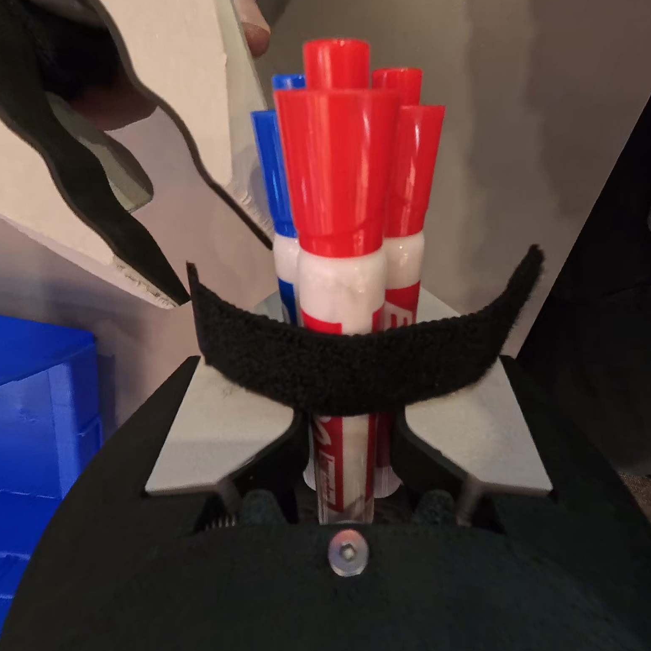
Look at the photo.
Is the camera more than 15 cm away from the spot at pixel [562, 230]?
yes
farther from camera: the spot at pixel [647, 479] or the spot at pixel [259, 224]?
The spot at pixel [647, 479] is the more distant one.
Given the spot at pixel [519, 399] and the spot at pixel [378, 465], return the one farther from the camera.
the spot at pixel [378, 465]
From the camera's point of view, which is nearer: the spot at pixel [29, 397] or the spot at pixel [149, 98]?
The spot at pixel [149, 98] is closest.
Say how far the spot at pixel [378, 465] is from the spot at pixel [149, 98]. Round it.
About 11 cm apart.
